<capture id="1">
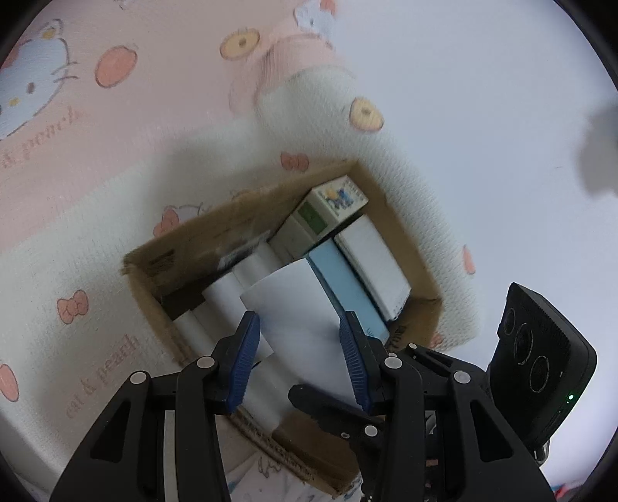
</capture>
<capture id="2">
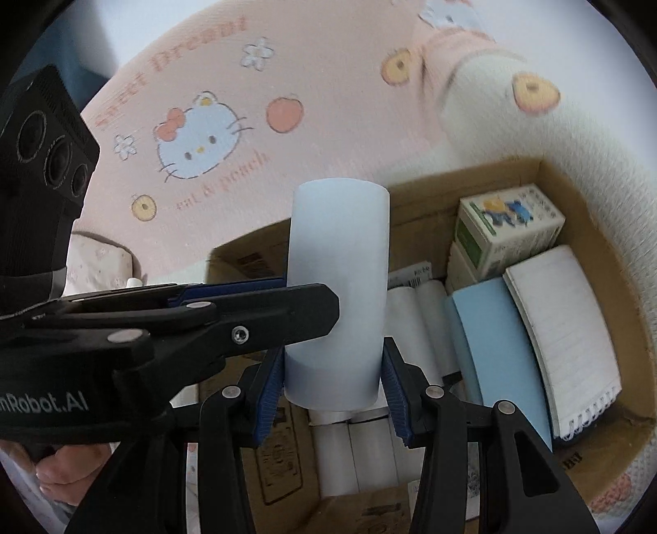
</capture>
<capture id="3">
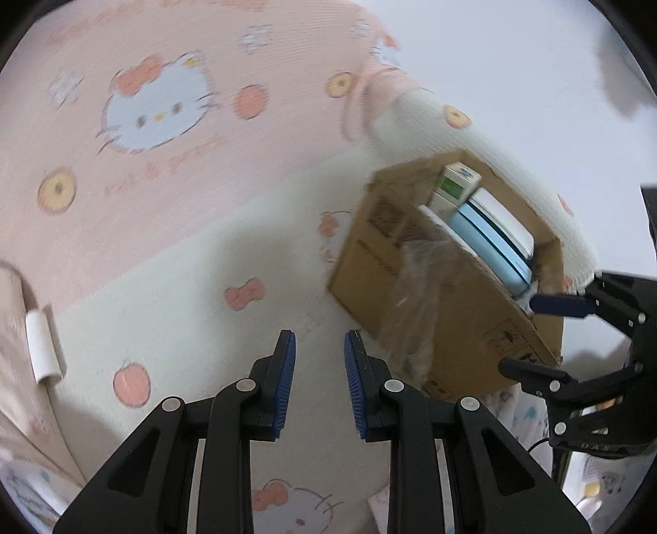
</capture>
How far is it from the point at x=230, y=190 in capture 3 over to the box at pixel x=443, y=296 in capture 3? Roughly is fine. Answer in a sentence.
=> I'd say 371 mm.
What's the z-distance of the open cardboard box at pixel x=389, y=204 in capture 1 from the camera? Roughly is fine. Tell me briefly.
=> Maybe 305 mm.
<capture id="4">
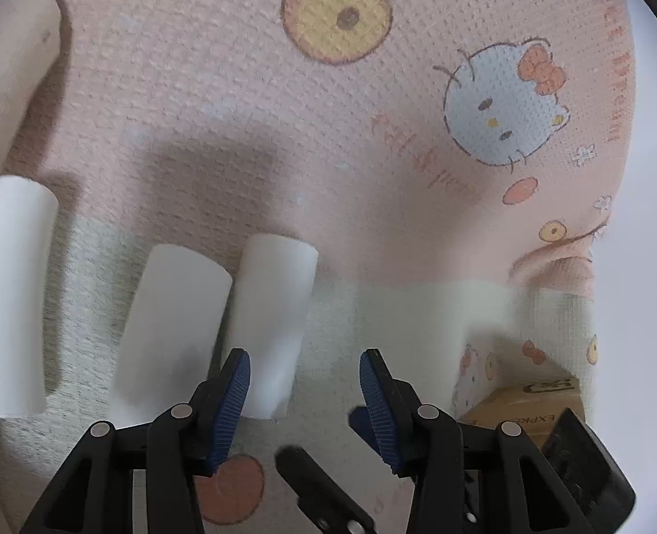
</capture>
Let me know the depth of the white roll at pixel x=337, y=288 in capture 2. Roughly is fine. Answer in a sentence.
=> It's about 102 mm away.
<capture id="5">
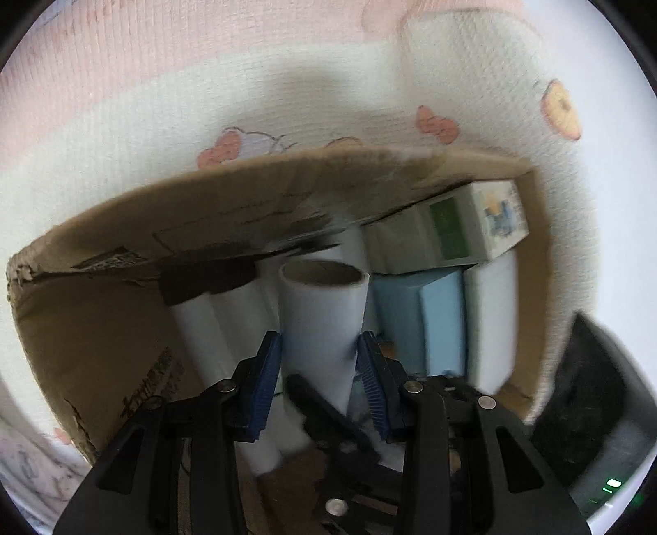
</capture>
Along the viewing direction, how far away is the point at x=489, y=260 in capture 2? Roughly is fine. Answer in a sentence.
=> It's 170 mm away.
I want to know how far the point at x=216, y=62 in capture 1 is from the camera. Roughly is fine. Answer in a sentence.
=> I'd say 282 mm.
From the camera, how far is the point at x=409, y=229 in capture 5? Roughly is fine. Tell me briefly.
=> Looks like 181 mm.
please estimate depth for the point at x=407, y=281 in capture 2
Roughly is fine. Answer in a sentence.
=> That's 245 mm.
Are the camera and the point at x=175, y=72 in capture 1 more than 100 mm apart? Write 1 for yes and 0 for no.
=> 1
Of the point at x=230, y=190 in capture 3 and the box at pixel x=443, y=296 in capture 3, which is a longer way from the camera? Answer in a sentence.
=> That would be the point at x=230, y=190 in capture 3.
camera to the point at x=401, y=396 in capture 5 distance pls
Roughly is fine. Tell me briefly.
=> Somewhere near 74 mm.
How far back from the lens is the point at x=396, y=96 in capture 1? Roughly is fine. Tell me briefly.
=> Estimated at 294 mm.
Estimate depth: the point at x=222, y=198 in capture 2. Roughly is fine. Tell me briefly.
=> Somewhere near 459 mm.
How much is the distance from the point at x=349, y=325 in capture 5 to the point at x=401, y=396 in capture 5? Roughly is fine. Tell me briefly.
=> Straight line: 44 mm.
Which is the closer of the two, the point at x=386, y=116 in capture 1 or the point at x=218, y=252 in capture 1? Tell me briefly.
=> The point at x=218, y=252 in capture 1, I think.
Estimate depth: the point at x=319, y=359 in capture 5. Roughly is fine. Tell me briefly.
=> Depth: 111 mm.
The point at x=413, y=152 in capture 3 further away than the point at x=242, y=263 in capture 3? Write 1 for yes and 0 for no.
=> 1
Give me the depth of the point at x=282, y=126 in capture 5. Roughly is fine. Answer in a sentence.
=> I'd estimate 232 mm.
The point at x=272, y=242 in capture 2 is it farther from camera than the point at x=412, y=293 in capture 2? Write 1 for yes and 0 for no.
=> 0
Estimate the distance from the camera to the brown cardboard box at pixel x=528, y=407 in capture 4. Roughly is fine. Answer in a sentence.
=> I'd say 310 mm.
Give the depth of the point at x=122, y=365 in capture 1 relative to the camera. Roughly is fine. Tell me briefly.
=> Roughly 209 mm.
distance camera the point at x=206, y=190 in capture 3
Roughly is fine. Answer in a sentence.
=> It's about 373 mm away.
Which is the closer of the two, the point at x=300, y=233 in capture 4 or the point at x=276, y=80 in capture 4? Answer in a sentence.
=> It looks like the point at x=276, y=80 in capture 4 is nearer.
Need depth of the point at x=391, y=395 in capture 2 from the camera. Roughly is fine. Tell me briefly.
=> Looks like 88 mm.
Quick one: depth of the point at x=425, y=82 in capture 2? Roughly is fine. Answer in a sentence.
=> The depth is 261 mm.
